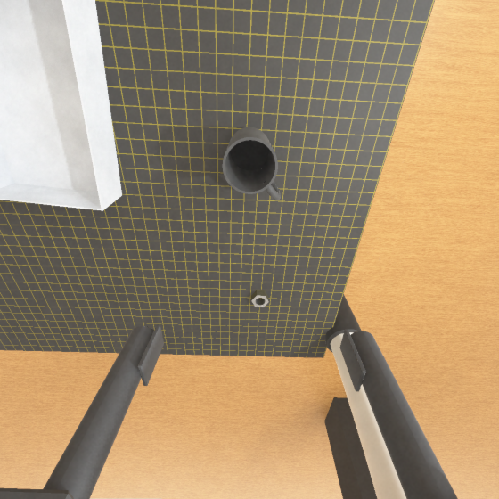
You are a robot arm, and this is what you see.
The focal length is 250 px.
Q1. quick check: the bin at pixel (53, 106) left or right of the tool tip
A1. Left.

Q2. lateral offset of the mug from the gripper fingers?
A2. Left by 0.2 inches.

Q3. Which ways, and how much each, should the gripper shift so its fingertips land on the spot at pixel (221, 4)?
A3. Left by 1.7 inches / up by 8.5 inches / forward by 12.7 inches.

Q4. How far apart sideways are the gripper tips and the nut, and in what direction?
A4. Right by 0.5 inches.

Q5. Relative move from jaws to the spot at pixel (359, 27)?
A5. Right by 5.2 inches / up by 7.7 inches / forward by 12.9 inches.

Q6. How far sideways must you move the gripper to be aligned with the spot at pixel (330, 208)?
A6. Right by 5.3 inches.

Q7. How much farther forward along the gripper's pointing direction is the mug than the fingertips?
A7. 12.9 inches.

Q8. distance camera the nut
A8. 21.7 inches.

